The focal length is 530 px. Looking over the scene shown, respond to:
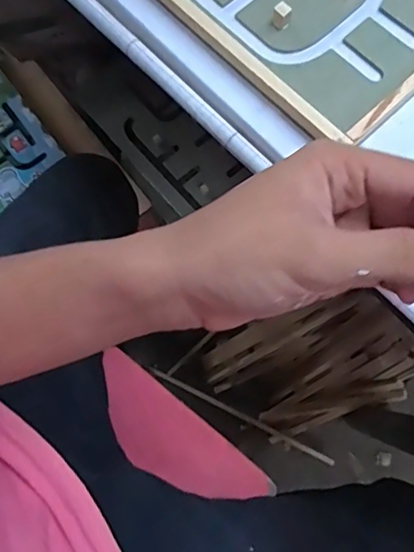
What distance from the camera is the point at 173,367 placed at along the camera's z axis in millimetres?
1051

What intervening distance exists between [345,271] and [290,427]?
841 millimetres

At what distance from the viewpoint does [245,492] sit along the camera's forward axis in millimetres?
525

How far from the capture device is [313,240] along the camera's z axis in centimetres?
18.9

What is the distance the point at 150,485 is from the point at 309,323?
411 mm

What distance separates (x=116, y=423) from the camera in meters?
0.513

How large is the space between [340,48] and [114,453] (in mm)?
377

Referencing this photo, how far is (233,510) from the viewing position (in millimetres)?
506

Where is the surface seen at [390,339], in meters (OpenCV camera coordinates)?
(0.262, 0.084, 0.765)

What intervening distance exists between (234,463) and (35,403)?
0.639 feet

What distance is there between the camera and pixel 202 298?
214 mm

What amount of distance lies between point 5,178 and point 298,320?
0.524 meters

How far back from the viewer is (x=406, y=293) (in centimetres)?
23.4

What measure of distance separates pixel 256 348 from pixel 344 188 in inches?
28.65

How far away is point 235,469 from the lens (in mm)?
529

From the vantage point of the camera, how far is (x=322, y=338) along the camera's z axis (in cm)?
86.6

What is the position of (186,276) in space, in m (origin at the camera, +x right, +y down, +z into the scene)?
(-0.008, -0.001, 0.207)

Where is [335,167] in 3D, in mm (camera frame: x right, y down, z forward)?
(52, -45, 209)
